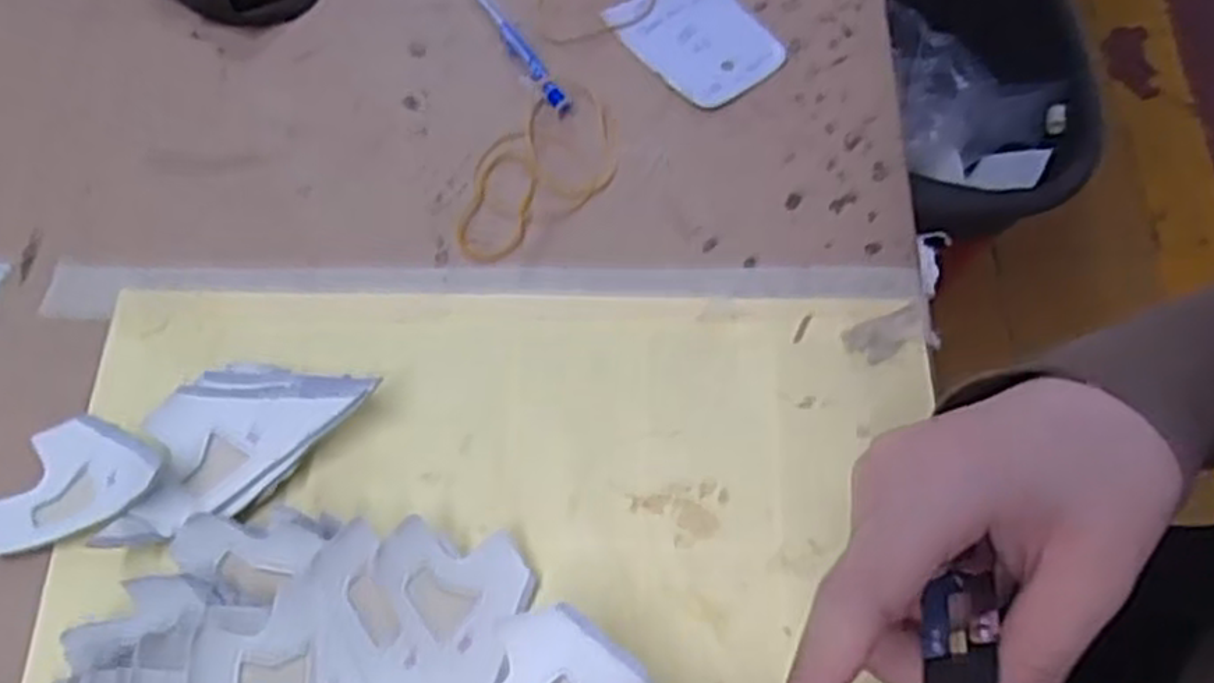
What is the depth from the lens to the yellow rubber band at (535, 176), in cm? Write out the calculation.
Edge pixels: (453, 235), (615, 123)
Real size across the view ≈ 8.1 cm
Apparent size = √((615 - 453)² + (235 - 123)²) = 197 px
Focal length ≈ 980 px
Distance from the camera = focal length · real size / apparent size = 980 · 8.1 / 197 = 40.3 cm
